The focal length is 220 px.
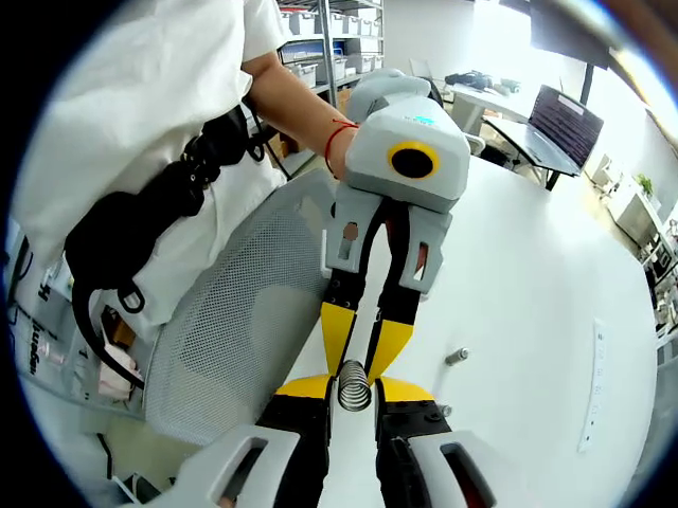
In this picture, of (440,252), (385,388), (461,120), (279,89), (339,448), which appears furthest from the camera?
(461,120)

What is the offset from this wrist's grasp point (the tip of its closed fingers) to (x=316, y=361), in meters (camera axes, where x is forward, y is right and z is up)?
(0.172, -0.052, -0.069)

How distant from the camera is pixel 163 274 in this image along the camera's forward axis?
155mm

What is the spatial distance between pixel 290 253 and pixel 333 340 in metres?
0.215

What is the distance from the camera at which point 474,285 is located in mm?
345

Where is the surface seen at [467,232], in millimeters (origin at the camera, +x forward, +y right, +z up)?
(407, 239, 75)

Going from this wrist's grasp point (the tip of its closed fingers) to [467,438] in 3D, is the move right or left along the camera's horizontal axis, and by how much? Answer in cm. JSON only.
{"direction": "right", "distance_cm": 3.1}

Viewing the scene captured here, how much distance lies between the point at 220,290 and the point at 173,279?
79 millimetres

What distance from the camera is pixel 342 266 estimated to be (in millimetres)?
141

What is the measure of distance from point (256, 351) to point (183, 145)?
0.901ft

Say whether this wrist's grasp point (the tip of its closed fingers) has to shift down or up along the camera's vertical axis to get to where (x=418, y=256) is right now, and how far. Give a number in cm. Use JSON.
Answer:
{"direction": "up", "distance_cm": 7.0}

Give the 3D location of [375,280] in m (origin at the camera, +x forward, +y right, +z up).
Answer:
(0.361, 0.041, -0.019)

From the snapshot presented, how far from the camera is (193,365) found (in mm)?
206

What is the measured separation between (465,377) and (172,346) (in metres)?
0.385

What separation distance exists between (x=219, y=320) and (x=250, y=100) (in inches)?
11.46

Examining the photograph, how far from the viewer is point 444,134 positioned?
91 millimetres

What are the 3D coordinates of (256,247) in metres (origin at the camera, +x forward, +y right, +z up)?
(0.282, -0.125, 0.030)

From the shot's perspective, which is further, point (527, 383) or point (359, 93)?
point (527, 383)

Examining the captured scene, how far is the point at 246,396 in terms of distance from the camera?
260 millimetres

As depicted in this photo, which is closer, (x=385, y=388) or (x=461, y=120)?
(x=385, y=388)

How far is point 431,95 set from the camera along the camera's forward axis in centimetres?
10.6

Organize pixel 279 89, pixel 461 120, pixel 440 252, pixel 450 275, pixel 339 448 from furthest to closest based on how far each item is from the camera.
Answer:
pixel 461 120
pixel 450 275
pixel 339 448
pixel 279 89
pixel 440 252

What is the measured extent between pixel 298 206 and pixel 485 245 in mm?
357

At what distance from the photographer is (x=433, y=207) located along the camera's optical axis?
14.3 cm

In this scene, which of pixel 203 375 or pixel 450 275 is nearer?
pixel 203 375

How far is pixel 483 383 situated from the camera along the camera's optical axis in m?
0.258

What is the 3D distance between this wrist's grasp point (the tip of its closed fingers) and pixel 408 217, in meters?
0.108
